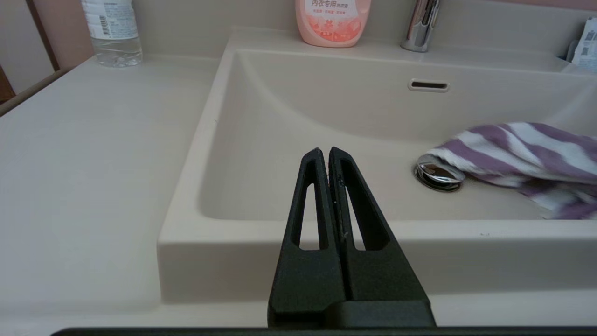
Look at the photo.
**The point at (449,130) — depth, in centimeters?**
48.2 centimeters

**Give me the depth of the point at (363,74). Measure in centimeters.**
43.9 centimeters

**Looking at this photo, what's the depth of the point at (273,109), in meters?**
0.431 meters

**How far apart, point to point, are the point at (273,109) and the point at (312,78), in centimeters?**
7.1 centimeters

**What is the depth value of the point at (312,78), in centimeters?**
43.2 centimeters

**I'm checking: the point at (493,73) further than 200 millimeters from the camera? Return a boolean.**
true

